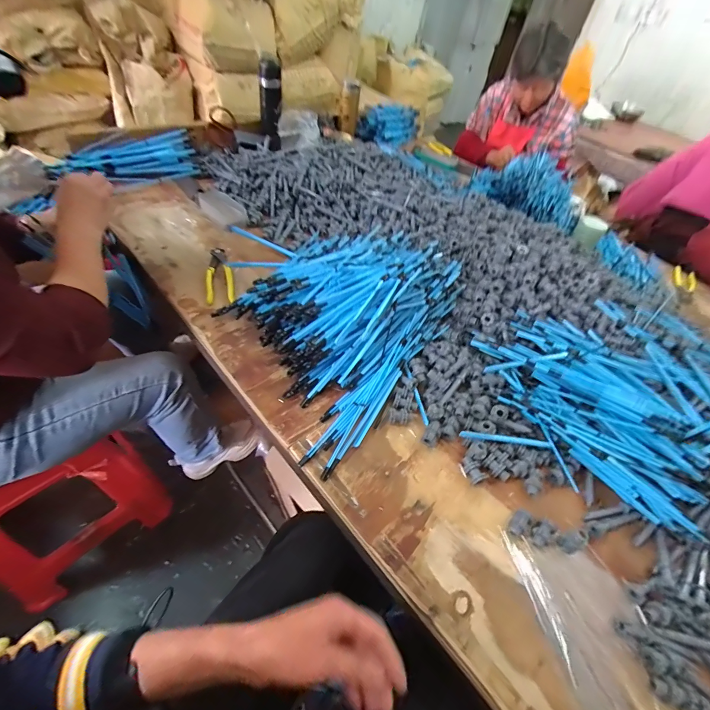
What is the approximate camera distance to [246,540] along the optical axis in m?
1.087

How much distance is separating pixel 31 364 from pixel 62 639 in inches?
13.52

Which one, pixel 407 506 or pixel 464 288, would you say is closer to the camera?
pixel 407 506

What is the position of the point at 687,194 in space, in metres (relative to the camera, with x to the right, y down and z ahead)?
(1.418, -0.686, 1.547)

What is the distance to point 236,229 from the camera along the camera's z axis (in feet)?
2.560

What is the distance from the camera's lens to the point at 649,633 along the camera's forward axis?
412 mm

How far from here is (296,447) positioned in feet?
1.688

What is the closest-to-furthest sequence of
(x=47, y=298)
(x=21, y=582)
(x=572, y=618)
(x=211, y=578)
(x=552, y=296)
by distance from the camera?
(x=572, y=618) < (x=47, y=298) < (x=552, y=296) < (x=21, y=582) < (x=211, y=578)

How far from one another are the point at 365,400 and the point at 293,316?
0.179 metres

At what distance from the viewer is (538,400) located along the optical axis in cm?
58.7

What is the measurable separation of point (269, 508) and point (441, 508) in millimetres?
886

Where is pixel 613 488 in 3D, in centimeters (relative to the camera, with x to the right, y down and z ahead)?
(36.3, 18.7, 51.0)

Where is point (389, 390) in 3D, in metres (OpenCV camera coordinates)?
(0.054, 0.055, 0.570)

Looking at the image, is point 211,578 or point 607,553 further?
point 211,578

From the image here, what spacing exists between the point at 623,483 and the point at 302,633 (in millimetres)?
471

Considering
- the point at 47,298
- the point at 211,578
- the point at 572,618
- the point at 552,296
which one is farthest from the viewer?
the point at 211,578

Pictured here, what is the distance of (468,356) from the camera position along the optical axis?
631mm

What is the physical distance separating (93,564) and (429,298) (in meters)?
1.097

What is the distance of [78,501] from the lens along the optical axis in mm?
1177

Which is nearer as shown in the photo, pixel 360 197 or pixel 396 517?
pixel 396 517

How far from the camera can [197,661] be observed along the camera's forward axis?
30.1cm

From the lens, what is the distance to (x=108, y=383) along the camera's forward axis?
2.218ft

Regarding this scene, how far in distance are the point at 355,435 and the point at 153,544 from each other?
98.5cm
